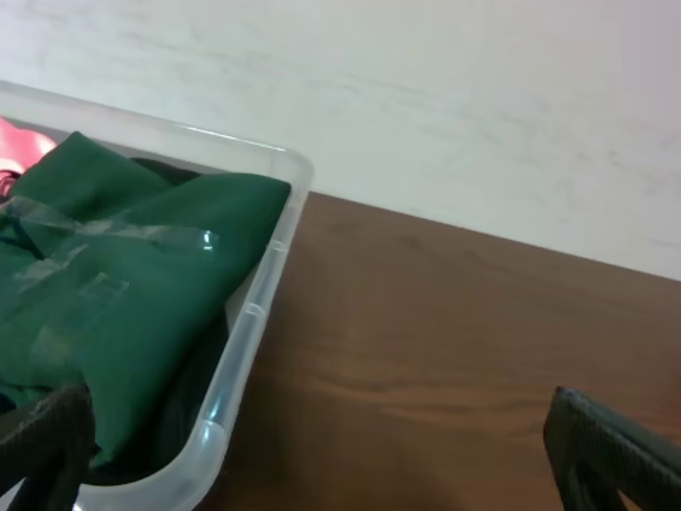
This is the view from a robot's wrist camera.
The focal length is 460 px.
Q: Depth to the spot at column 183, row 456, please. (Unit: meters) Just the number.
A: 0.135
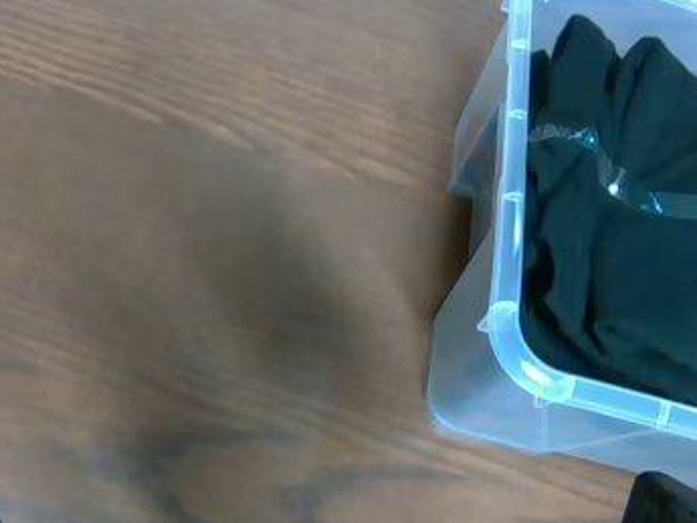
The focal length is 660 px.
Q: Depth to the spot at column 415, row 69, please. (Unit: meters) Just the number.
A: 0.514
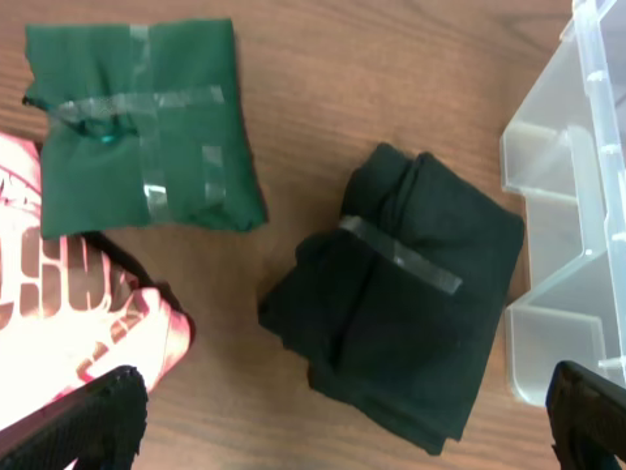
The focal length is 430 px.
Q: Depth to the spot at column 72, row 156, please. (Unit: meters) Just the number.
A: 0.267
